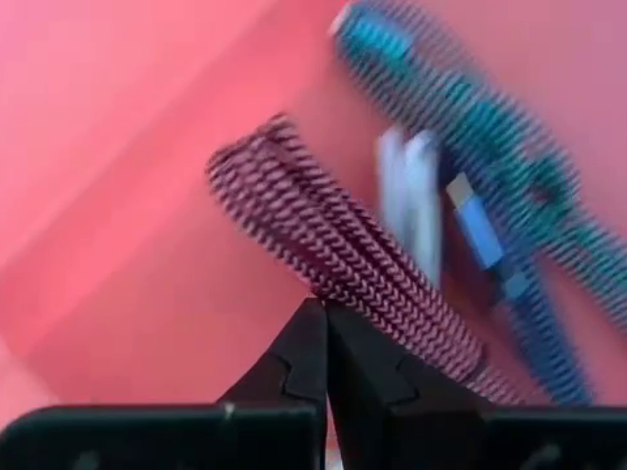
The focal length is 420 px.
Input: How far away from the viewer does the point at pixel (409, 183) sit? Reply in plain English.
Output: Roughly 11.6 cm from the viewpoint.
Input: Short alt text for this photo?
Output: Gripper above bundled cables on a red surface
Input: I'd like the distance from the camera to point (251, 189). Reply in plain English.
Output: I'd estimate 9.9 cm.
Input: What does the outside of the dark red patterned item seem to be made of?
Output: It seems to be covered in braided or woven fabric.
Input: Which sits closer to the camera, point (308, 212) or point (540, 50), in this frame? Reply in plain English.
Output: Point (308, 212), by the look of it.
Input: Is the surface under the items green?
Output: No, it is a pinkish red.
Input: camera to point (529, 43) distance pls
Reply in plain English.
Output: It's about 13.3 cm away.
